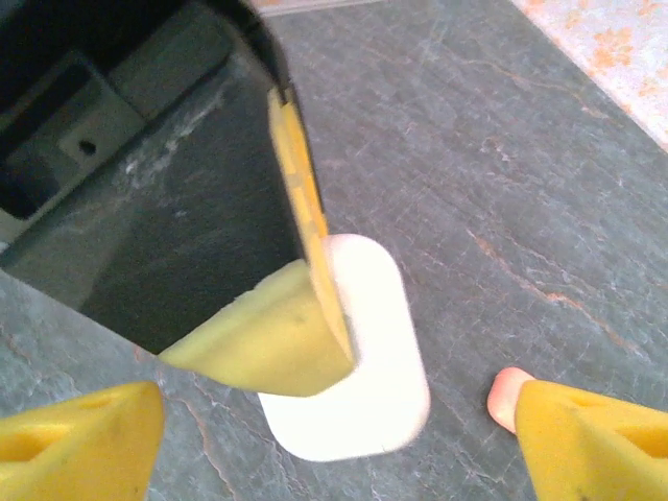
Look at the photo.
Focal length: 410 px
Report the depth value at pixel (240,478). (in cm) about 26 centimeters
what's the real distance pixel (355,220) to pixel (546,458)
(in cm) about 30 centimeters
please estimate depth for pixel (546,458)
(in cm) about 8 centimeters
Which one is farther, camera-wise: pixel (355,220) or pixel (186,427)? pixel (355,220)
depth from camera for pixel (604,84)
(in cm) about 54 centimeters
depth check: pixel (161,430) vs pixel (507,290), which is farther pixel (507,290)
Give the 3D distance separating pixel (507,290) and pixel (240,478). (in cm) about 26 centimeters
